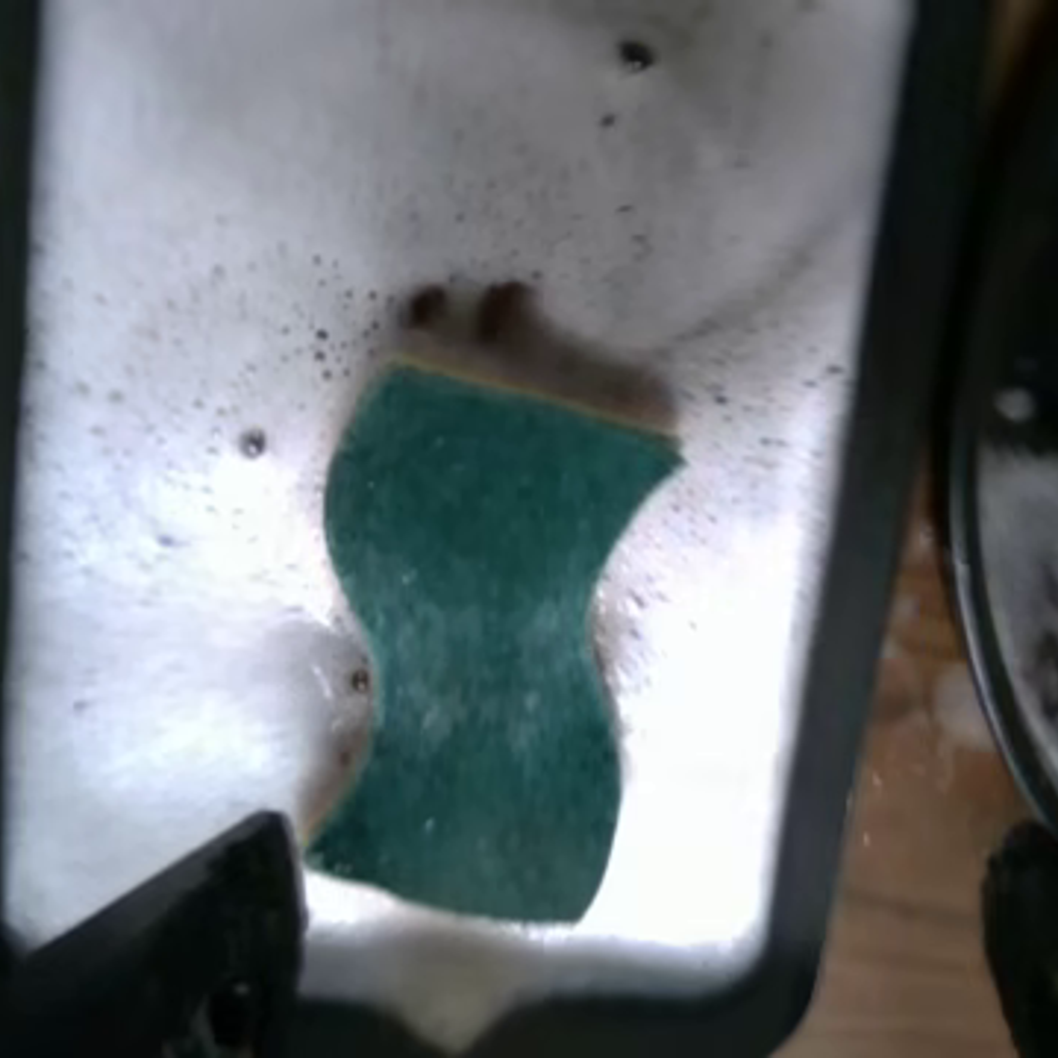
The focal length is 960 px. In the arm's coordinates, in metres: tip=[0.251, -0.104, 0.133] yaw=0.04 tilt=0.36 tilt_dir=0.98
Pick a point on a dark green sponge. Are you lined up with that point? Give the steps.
Dark green sponge: at (492, 483)
Where the gripper would land: (526, 601)
Error right in the picture ≈ -0.007 m
Error up in the picture ≈ 0.025 m
Picture right, in the arm's axes = (cos(yaw), sin(yaw)) = (cos(0.04), sin(0.04)) = (0.999, 0.040)
Picture up, in the arm's axes = (-sin(yaw), cos(yaw)) = (-0.040, 0.999)
Move = error right * picture right + error up * picture up = -0.007 * (0.999, 0.040) + 0.025 * (-0.040, 0.999) = (-0.008, 0.025) m
New position = tip + move = (0.251, -0.104) + (-0.008, 0.025) = (0.243, -0.079) m
Length of the move = sqrt((-0.008)^2 + 0.025^2) = 0.026 m
Lined up (within 0.02 m)? 0.026 >= 0.02, so no
